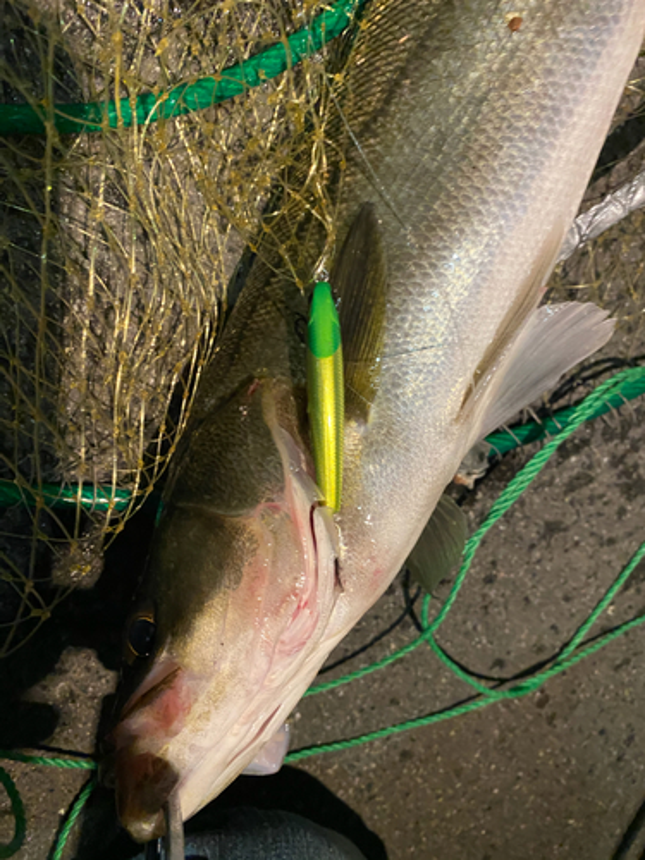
[request] How far should the jaws open to grab the fishing lure located at (x=325, y=393), in mm? Use a full sentence.
[reply] Width-wise, the fishing lure located at (x=325, y=393) comes in at 18 millimetres.
[request] In the real world, how long is the fishing lure located at (x=325, y=393), in mm? Use a full sentence.
[reply] Tip to tip, the fishing lure located at (x=325, y=393) measures about 123 millimetres.
